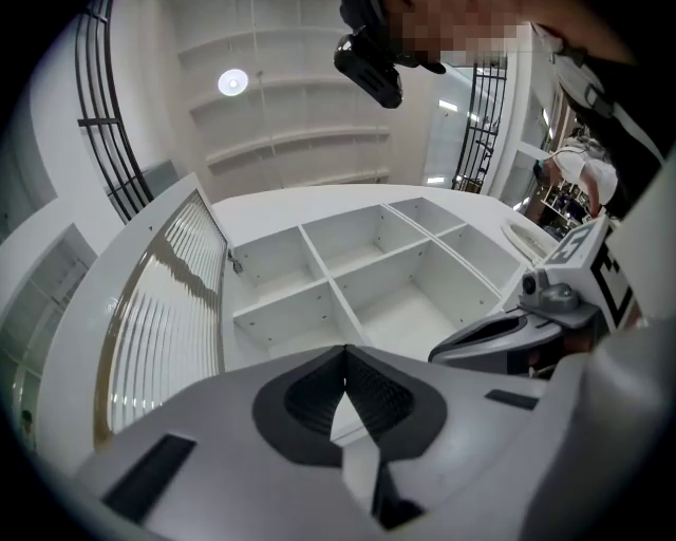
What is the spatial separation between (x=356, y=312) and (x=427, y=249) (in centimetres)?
36.3

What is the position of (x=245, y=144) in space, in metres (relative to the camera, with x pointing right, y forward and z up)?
(-2.293, 2.920, 2.999)

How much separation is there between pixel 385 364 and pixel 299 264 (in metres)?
0.718

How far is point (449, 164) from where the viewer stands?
451.4 centimetres

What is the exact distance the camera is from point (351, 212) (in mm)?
688

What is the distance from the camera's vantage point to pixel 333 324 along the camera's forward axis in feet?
1.889

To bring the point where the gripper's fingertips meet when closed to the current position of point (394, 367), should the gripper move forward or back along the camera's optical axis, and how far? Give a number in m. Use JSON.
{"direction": "back", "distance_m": 0.042}

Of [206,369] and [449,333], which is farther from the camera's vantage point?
[449,333]

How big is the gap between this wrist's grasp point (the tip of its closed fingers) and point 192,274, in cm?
33.6

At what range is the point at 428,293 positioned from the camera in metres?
0.626

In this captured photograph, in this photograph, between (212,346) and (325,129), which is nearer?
(212,346)

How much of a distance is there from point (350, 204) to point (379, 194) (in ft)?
1.212

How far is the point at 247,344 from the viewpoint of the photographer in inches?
14.51

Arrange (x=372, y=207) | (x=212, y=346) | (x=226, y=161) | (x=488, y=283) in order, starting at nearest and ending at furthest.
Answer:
(x=212, y=346) → (x=488, y=283) → (x=372, y=207) → (x=226, y=161)

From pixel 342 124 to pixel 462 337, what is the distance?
5.260 meters

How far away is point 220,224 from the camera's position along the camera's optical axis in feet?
1.511

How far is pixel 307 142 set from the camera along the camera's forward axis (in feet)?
11.530

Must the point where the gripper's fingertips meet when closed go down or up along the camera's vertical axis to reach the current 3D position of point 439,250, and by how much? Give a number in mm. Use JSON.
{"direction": "up", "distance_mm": 114}

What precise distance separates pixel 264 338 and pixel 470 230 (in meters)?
0.938

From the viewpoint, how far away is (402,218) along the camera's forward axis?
2.066 feet

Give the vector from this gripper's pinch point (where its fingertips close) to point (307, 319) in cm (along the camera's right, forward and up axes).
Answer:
(-11.5, 39.2, -11.5)

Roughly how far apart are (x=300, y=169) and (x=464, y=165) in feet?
14.813

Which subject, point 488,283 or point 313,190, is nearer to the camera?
point 488,283

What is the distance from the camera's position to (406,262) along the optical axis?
54.7cm

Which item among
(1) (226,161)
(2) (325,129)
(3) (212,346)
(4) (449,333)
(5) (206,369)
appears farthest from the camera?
(2) (325,129)

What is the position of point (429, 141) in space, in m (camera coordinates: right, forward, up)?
(2.646, 3.629, 3.805)

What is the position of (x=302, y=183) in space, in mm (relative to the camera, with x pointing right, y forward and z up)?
(-1095, 4206, 2452)
